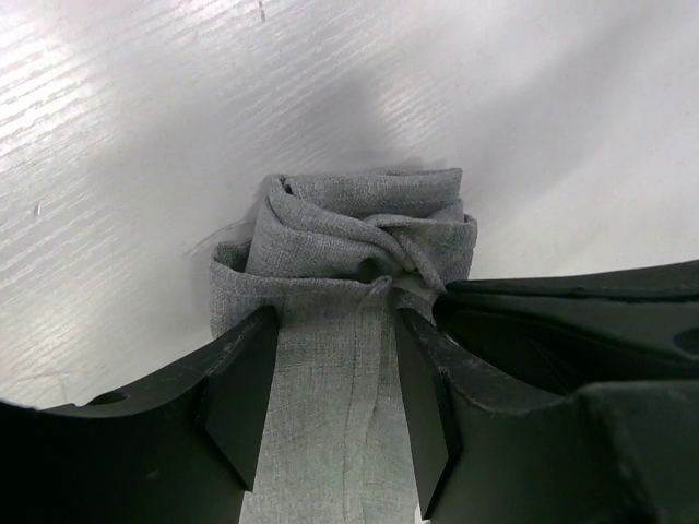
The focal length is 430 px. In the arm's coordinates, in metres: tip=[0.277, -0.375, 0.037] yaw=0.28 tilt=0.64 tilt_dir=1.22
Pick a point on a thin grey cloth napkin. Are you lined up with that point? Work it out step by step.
Thin grey cloth napkin: at (345, 248)
Where the gripper would land if lowered straight down: (333, 312)
Error right in the image ≈ 0.002 m
Error up in the image ≈ 0.024 m
Image right, in the arm's axes = (cos(yaw), sin(yaw)) = (cos(0.28), sin(0.28)) = (0.961, 0.276)
Image up, in the arm's axes = (-sin(yaw), cos(yaw)) = (-0.276, 0.961)
Move = error right * image right + error up * image up = 0.002 * (0.961, 0.276) + 0.024 * (-0.276, 0.961) = (-0.005, 0.024) m
Target = tip + move = (0.277, -0.375) + (-0.005, 0.024) = (0.272, -0.351) m
Length of the move = sqrt((-0.005)^2 + 0.024^2) = 0.025 m
Lined up (within 0.02 m)? 0.025 >= 0.02, so no
